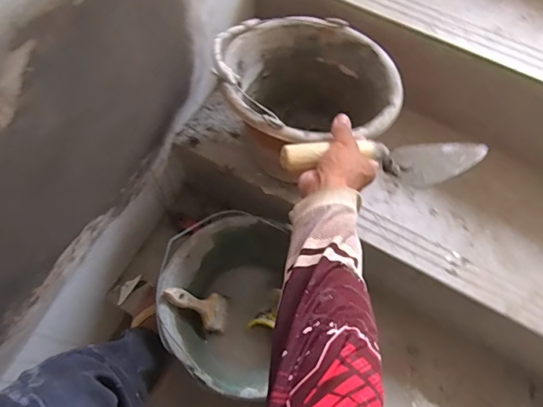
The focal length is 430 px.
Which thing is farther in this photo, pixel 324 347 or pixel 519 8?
pixel 519 8

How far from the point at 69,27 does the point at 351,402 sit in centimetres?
43.3

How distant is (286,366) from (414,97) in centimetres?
54.3

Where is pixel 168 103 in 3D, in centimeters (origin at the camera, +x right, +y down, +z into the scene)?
(-16.4, -15.9, 68.8)

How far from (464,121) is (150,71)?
1.676ft

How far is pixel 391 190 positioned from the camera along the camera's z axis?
29.62 inches

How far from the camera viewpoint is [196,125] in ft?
2.583

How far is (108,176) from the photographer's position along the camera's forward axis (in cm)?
62.5

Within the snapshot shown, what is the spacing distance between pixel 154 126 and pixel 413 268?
47.4cm

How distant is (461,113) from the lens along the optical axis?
0.727 metres

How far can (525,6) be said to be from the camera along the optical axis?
688 mm

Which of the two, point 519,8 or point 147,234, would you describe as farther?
point 147,234

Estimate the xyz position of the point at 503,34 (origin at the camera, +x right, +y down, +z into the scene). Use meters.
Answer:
(0.354, -0.257, 0.672)

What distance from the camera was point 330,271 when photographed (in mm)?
395

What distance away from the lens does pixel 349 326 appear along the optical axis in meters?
0.358

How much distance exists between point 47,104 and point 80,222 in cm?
21.5

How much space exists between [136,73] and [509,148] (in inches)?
23.65

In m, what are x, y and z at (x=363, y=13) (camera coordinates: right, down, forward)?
(0.147, -0.305, 0.700)

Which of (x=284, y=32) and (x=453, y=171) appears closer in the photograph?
(x=453, y=171)

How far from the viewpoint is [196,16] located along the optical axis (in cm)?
65.1

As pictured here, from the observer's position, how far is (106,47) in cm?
49.7

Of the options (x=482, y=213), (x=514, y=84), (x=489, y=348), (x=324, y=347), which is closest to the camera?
(x=324, y=347)

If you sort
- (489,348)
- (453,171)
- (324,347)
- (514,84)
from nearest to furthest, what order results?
(324,347) < (453,171) < (514,84) < (489,348)
